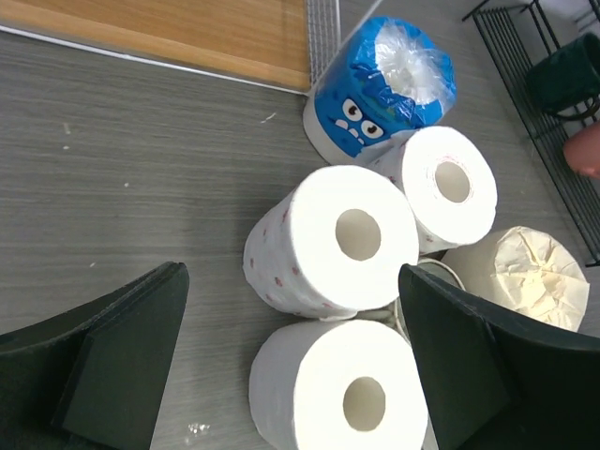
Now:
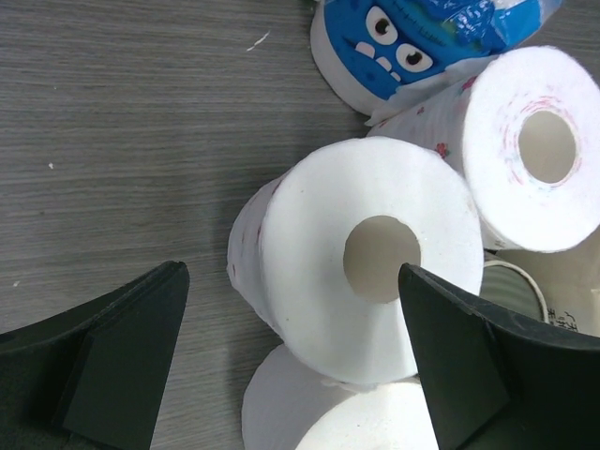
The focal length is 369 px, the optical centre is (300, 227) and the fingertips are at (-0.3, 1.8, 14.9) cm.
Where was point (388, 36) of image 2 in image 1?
[356, 115]
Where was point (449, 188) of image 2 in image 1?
[396, 198]
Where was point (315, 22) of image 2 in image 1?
[306, 108]
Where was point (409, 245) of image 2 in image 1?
[374, 228]
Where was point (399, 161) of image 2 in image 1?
[367, 179]
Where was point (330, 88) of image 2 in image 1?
[316, 150]
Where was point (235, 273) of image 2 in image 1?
[253, 263]
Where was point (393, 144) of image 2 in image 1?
[363, 170]
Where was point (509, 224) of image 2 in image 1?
[434, 224]
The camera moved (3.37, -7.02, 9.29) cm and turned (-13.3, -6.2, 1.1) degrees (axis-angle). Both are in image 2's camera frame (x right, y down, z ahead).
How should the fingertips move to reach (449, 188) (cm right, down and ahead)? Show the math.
Match in image 1: (396, 198)
Lens distortion: small
With the camera's turn undone = (396, 198) rotated by (13.3, 6.2, -1.1) degrees = (445, 103)
Shift in y = 103 - 188 = -85 px
Pixels from centre = 103 - 227 = -124 px
Depth = (focal length · move down - pixels from centre · move ahead) / shift = (369 · (-7.02) - (-124) · 9.29) / (-85) = (-2590.38 - (-1151.96)) / (-85) = -1438.42 / (-85) = 16.9 cm
Right of the camera = (x - centre x) · depth / focal length = (449 - 300) · 16.9 / 369 = 6.8 cm
Down from the camera = (y - centre y) · depth / focal length = (188 - 227) · 16.9 / 369 = -1.8 cm
From the fingertips = (right, down, depth) - fingertips = (6.8, -1.8, 16.9) - (-0.3, 1.8, 14.9) = (7.1, -3.6, 2.0) cm
Between the fingers? no
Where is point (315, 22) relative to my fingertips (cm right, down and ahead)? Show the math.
Match in image 1: (306, 108)
Lens distortion: small
With the camera's turn undone = (306, 108) rotated by (13.3, 6.2, -1.1) degrees = (346, 2)
Shift in x = 346 - 315 = 31 px
Pixels from centre = 346 - 300 = 46 px
Depth = (focal length · move right - pixels from centre · move ahead) / shift = (369 · 3.37 - 46 · 9.29) / 31 = (1243.53 - 427.34) / 31 = 816.19 / 31 = 26.3 cm
Right of the camera ≈ 1.0 cm
Down from the camera ≈ -14.8 cm
From the fingertips = (right, down, depth) - fingertips = (1.0, -14.8, 26.3) - (-0.3, 1.8, 14.9) = (1.3, -16.6, 11.4) cm
Between the fingers? no
